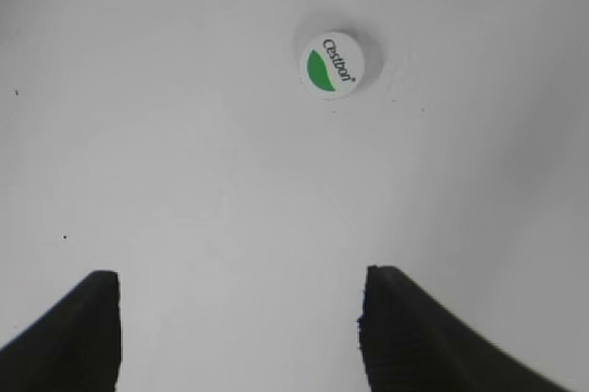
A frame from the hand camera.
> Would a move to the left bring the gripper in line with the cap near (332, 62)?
No
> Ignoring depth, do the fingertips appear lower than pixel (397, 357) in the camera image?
No
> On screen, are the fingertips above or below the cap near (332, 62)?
Below
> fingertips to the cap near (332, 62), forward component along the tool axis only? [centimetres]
About 14.5 centimetres
